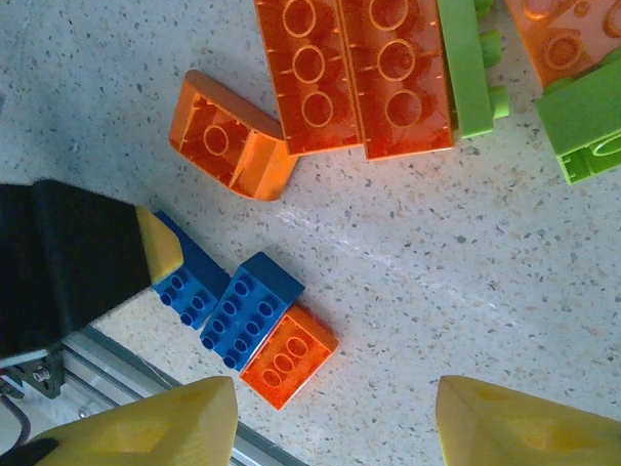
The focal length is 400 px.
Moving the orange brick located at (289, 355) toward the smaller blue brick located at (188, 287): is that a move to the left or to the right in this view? Left.
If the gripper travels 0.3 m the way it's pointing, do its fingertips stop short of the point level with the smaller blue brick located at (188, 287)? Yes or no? No.
